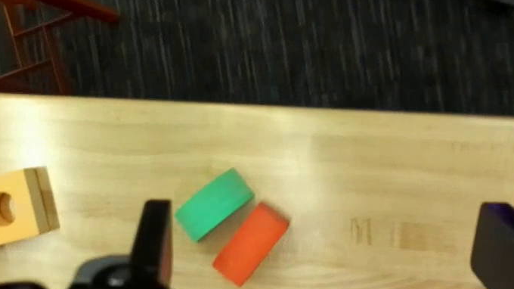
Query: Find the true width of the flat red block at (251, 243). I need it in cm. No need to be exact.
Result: A grasp on the flat red block at (251, 243) requires a jaw opening of about 4 cm.
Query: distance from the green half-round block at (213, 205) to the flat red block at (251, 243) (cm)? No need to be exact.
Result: The distance separating the green half-round block at (213, 205) and the flat red block at (251, 243) is roughly 5 cm.
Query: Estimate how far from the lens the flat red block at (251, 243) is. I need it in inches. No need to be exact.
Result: The depth of the flat red block at (251, 243) is 21 in.
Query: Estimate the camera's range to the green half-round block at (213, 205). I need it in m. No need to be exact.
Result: The green half-round block at (213, 205) has a depth from the camera of 0.54 m.
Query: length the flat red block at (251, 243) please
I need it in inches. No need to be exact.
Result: In the real world, the longest dimension of the flat red block at (251, 243) is about 3 in.
